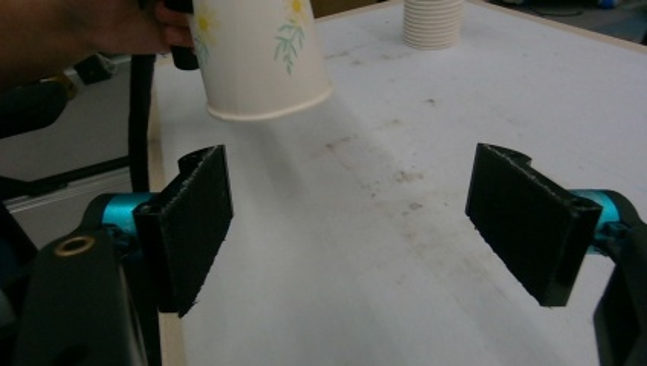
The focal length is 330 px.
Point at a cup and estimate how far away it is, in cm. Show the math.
Pixel: (432, 16)
Opposite edges: (405, 24), (461, 24)
Apparent size = 461 - 405 = 56 px
Actual size: about 6.9 cm
Distance = focal length * actual size / apparent size = 330 * 6.9 / 56 = 40.7 cm
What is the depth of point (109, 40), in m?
0.26
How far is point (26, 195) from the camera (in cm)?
132.6
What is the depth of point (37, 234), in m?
1.17
